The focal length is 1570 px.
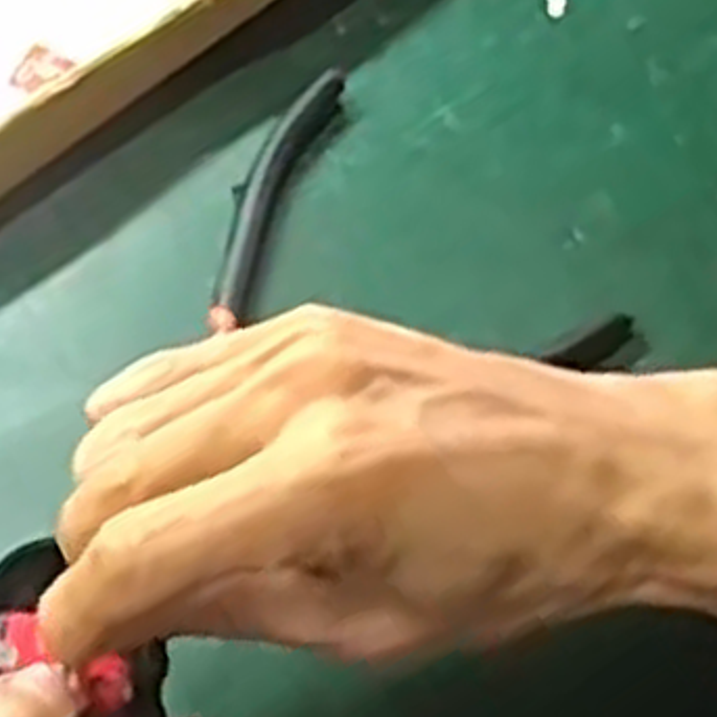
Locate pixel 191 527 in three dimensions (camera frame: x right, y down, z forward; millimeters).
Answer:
(-34, 34, 317)

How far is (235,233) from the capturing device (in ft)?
1.57

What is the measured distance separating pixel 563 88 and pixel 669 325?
0.306 ft

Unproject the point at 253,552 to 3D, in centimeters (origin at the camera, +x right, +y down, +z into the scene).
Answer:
(-2.1, 3.8, 31.6)

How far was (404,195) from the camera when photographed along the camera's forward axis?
0.50m

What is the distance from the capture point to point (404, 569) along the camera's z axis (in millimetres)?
331

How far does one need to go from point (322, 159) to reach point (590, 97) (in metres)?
0.09

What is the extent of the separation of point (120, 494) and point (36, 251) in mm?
154

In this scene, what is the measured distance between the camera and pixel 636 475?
34.8 centimetres

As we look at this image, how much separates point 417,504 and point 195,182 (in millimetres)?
203

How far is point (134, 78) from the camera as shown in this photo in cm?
47.1

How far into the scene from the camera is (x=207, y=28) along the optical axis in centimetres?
49.1

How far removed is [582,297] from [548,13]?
115 millimetres

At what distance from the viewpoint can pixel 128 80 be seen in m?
0.47

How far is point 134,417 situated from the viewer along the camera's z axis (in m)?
0.37

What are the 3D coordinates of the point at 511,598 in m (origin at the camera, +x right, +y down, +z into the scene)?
(0.032, 0.051, 0.342)

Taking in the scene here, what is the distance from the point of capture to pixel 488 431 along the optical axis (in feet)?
1.10

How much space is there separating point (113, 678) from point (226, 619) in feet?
0.11
